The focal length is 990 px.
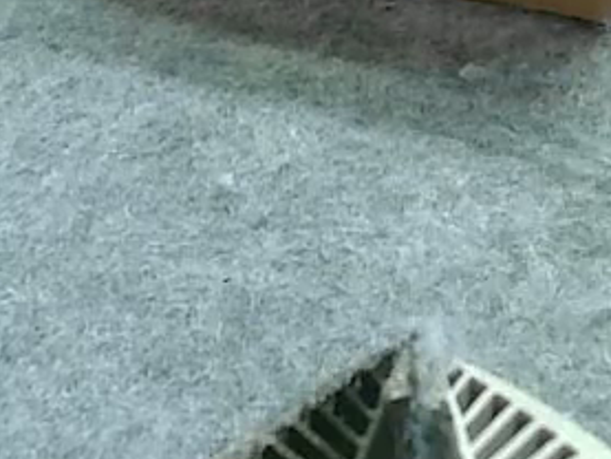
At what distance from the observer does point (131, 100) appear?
0.264 metres

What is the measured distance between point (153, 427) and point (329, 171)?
6.8 cm

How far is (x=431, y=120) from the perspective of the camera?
23.0cm

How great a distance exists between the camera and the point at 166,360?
21.8 cm

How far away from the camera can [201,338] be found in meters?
0.218

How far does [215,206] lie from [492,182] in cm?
6.5

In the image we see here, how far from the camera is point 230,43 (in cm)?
26.5

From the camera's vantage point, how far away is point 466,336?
198 millimetres

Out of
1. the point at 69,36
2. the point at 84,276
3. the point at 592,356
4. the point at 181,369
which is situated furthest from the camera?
the point at 69,36

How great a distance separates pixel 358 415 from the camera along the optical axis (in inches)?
4.78

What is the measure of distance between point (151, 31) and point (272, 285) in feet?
0.303

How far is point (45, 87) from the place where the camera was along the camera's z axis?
27.6cm

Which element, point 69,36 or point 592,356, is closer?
point 592,356

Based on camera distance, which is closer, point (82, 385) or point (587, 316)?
point (587, 316)

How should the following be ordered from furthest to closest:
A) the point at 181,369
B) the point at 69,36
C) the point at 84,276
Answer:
the point at 69,36 → the point at 84,276 → the point at 181,369

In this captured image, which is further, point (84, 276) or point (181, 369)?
point (84, 276)

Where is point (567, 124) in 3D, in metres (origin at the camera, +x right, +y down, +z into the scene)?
(0.058, -0.023, 0.217)

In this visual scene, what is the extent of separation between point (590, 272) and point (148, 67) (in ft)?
0.433

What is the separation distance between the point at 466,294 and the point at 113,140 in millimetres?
104

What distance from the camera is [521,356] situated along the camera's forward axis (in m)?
0.192

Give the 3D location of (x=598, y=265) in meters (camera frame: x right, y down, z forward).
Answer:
(0.059, 0.007, 0.196)

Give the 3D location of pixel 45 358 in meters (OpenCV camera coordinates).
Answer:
(-0.056, 0.028, 0.228)

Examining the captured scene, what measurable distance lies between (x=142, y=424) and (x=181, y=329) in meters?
0.022
